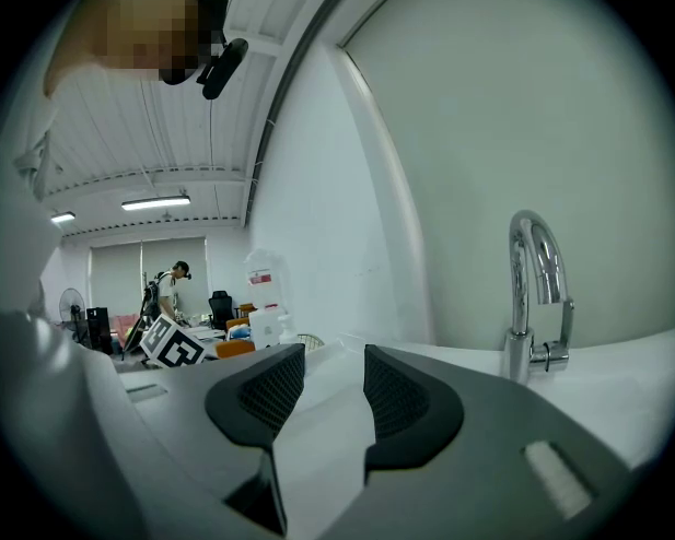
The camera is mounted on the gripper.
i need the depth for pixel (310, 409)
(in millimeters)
262mm
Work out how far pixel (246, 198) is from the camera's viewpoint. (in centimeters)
257.7cm
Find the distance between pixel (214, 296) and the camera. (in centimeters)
292.9cm
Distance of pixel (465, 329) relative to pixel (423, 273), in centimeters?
20.5cm
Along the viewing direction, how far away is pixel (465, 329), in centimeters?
38.5cm
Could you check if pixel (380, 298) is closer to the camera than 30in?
Yep
